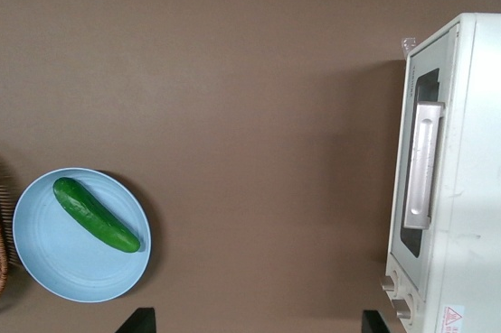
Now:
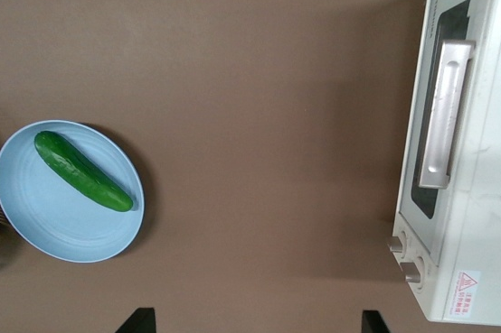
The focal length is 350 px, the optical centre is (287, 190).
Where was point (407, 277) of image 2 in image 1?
[398, 313]
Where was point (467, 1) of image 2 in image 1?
[437, 69]
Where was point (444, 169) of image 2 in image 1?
[425, 211]
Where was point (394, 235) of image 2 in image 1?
[387, 274]
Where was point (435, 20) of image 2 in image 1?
[413, 82]
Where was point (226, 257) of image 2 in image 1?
[227, 297]
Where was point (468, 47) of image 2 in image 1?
[439, 107]
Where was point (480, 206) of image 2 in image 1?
[459, 244]
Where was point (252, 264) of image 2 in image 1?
[252, 305]
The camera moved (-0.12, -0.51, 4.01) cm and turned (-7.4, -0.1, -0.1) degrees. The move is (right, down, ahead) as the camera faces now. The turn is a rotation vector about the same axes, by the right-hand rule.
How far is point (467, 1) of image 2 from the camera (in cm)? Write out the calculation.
In image 1: (437, 69)
Lens distortion: small
Corrected for the turn = (437, 69) rotated by (7.4, 0.1, 0.1) degrees = (446, 16)
Shift in x = 446 − 467 = -21 px
Pixels from centre = 446 − 287 = 159 px
Depth = (focal length × move right − pixels from centre × move ahead) ÷ shift = (350 × (-0.12) − 159 × 4.01) ÷ (-21) = (-42 − 637.59) ÷ (-21) = -679.59 ÷ (-21) = 32.4 cm
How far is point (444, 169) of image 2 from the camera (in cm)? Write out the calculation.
In image 1: (425, 211)
Lens distortion: small
Corrected for the turn = (425, 211) rotated by (7.4, 0.1, 0.1) degrees = (426, 166)
Shift in x = 426 − 444 = -18 px
Pixels from centre = 426 − 287 = 139 px
Depth = (focal length × move right − pixels from centre × move ahead) ÷ shift = (350 × (-0.12) − 139 × 4.01) ÷ (-18) = (-42 − 557.39) ÷ (-18) = -599.39 ÷ (-18) = 33.3 cm
